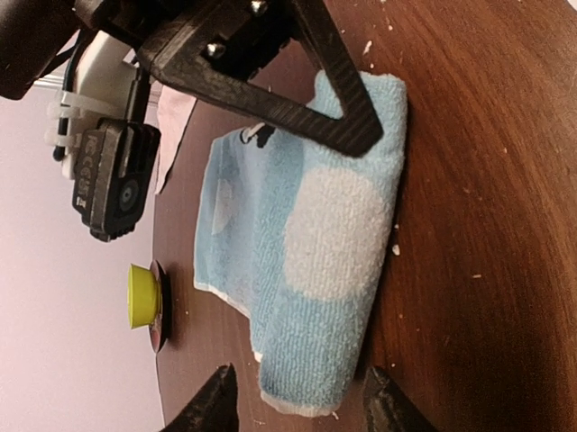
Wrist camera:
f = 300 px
Which of the spot at (154, 346) and the spot at (556, 220) is at the greater distance from the camera?

The farther one is the spot at (154, 346).

Which of the spot at (326, 94) and the spot at (54, 215) is at the greater distance from the camera?

The farther one is the spot at (54, 215).

Which of the spot at (181, 178) and the spot at (294, 125) is at the greater distance from the camera?

The farther one is the spot at (181, 178).

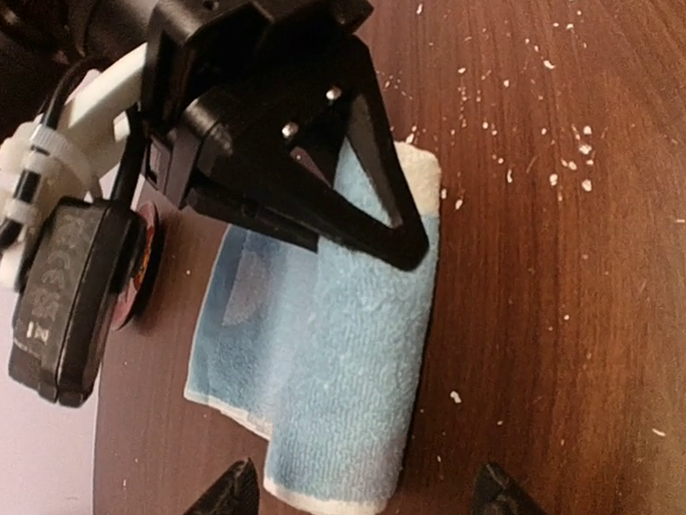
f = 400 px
Which of the spot at (42, 464) and the spot at (520, 228) is at the greater distance from the camera?

The farther one is the spot at (42, 464).

Which of the spot at (45, 242) and the spot at (265, 67) is at the greater distance from the camera?

The farther one is the spot at (265, 67).

Which of the spot at (464, 190) and the spot at (115, 234) is at the greater distance from the camera?

The farther one is the spot at (464, 190).

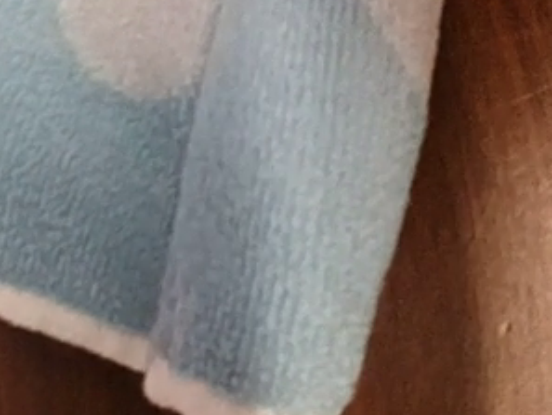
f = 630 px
Which of the spot at (138, 127) and the spot at (316, 227) is at the greater distance from the camera?

The farther one is the spot at (138, 127).

Which of the spot at (15, 369) and the spot at (311, 201) is at the greater distance from the camera?

The farther one is the spot at (15, 369).

Which of the spot at (538, 80) and the spot at (223, 343) is at the greater distance from the camera?

The farther one is the spot at (538, 80).

